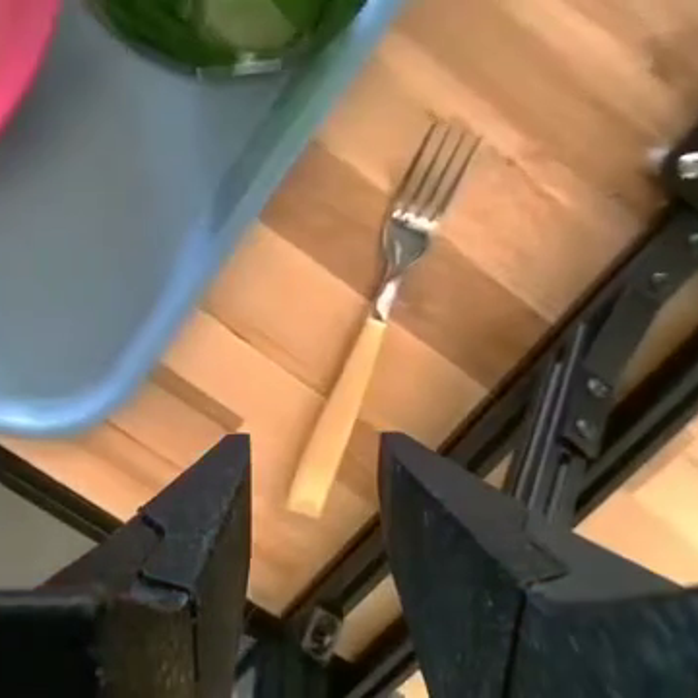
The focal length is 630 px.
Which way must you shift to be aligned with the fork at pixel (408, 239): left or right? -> Right.
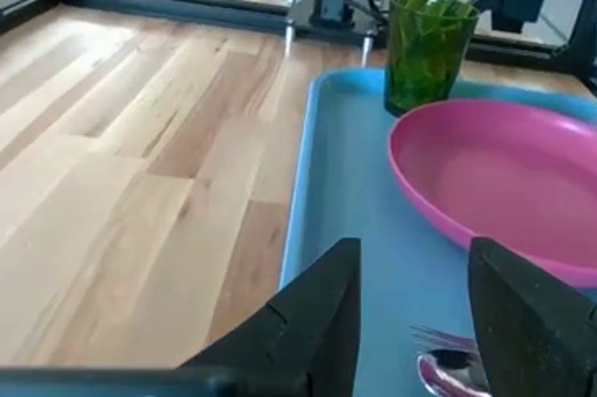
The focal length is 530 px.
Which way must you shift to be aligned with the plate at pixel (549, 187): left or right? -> Right.
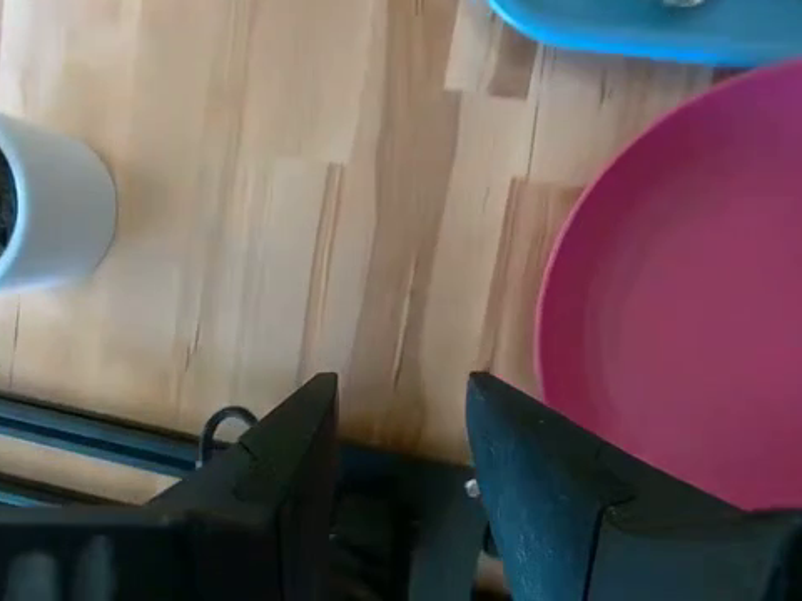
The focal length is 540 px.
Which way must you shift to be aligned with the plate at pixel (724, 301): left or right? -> Right.
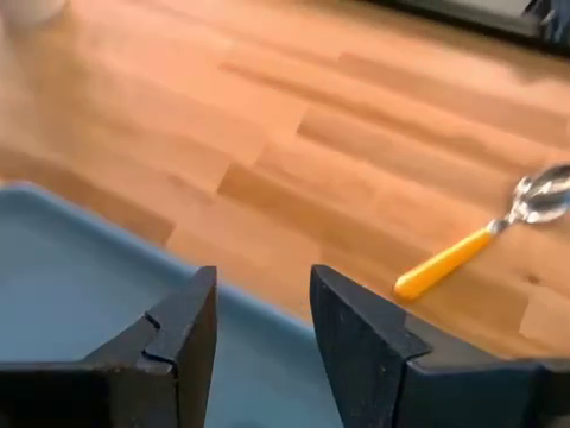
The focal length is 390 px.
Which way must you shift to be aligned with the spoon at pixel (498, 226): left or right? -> Right.
